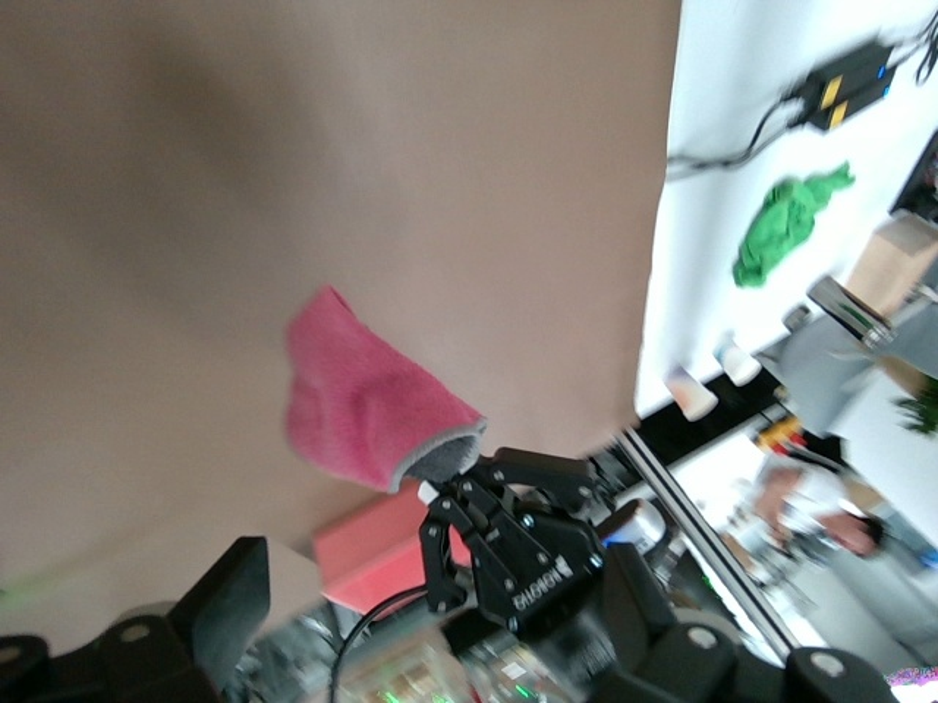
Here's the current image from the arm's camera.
The separation between the fingertips and the magenta cloth at pixel (370, 416) measures 18.9 centimeters.
